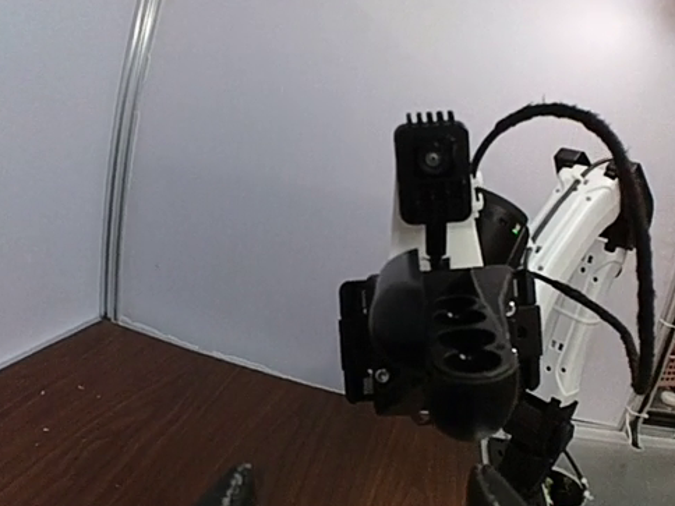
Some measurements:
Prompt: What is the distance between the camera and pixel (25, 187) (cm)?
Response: Roughly 61.1 centimetres.

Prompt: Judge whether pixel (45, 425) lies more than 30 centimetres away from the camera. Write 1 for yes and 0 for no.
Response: 1

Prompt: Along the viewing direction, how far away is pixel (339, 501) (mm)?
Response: 491 millimetres or so.

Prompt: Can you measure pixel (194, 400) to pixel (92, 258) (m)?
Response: Best guess: 0.367 metres.

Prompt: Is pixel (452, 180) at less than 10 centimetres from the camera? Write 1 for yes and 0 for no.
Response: 0

